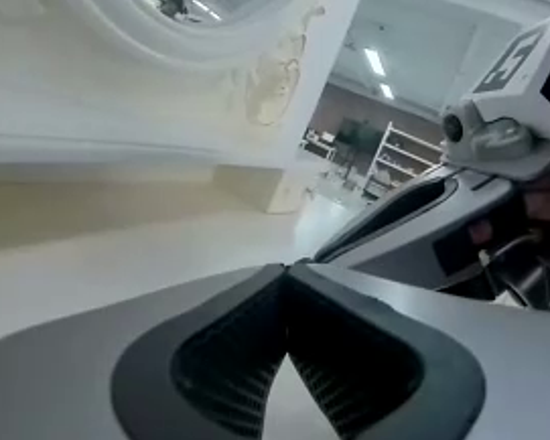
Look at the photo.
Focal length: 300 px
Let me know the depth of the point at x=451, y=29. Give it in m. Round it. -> The point at x=451, y=29 sits about 2.48 m away.
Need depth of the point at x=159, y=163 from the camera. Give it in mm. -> Close to 207 mm.
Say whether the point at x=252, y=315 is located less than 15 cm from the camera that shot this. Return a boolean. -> True
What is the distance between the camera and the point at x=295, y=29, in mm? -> Roughly 432 mm from the viewpoint.
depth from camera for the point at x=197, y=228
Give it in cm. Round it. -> The point at x=197, y=228 sits about 33 cm away.
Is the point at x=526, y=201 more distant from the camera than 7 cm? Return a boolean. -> True
